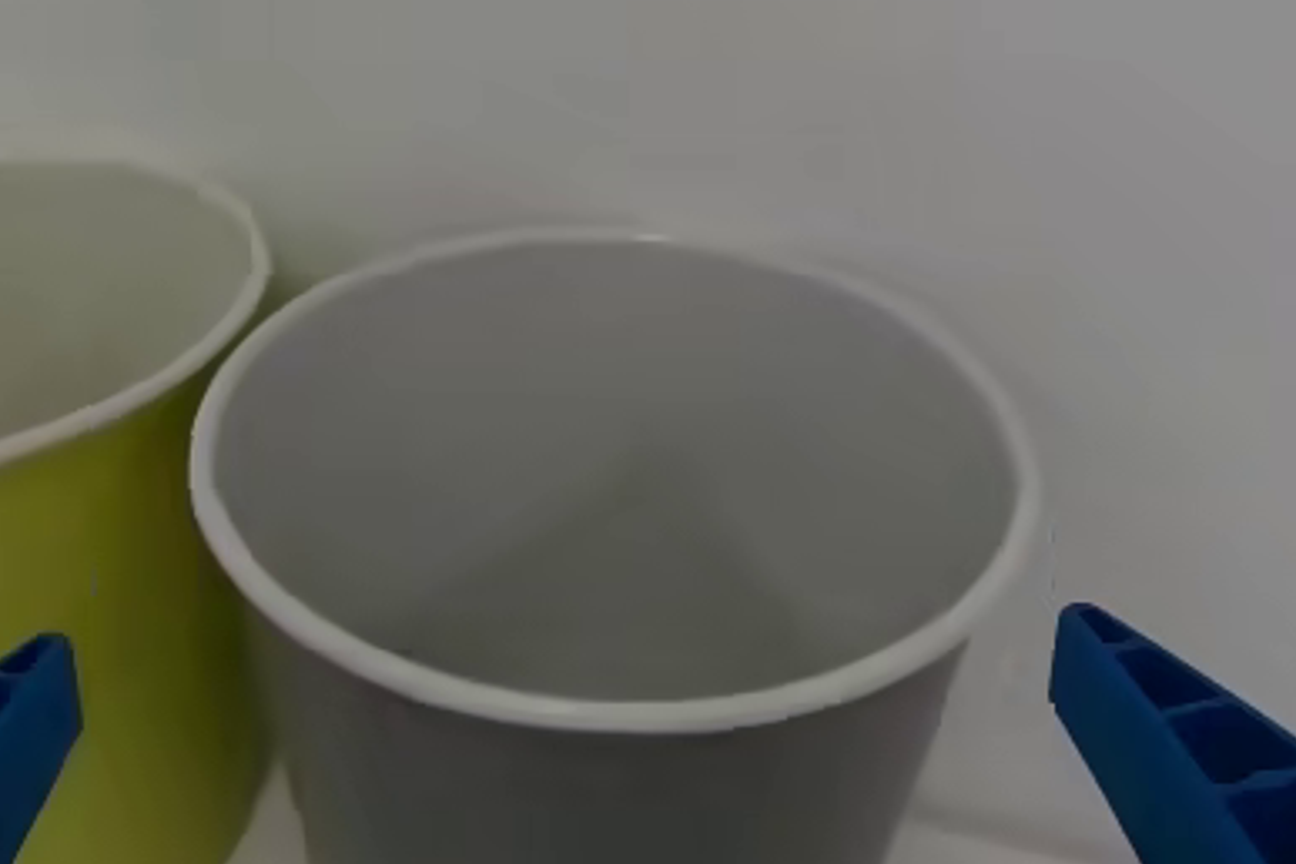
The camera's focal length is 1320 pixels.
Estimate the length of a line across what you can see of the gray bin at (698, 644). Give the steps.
Actual size ≈ 17.5 cm
Edges: (299, 803), (1005, 593)
Size in the image = sqrt((1005 - 299)^2 + (803 - 593)^2) = 737 px
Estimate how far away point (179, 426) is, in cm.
35.5
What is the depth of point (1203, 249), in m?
0.372
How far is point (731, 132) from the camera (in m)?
0.396
